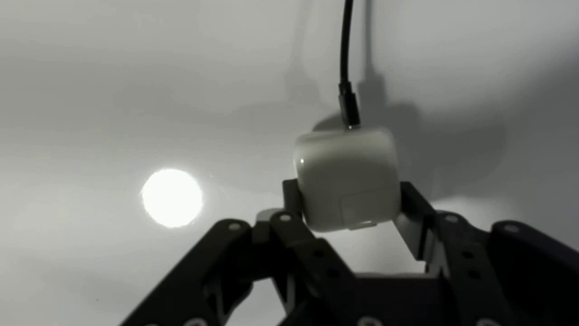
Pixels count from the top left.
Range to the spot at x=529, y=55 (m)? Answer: Roughly 0.160 m from the viewpoint.
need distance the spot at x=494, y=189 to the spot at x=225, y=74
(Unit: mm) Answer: It comes to 156 mm.
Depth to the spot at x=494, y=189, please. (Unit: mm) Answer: It's 175 mm away.
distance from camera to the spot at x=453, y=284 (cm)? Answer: Approximately 8.4 cm.
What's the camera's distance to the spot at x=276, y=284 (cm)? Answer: Looks like 12.3 cm.
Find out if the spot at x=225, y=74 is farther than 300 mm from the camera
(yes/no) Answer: No
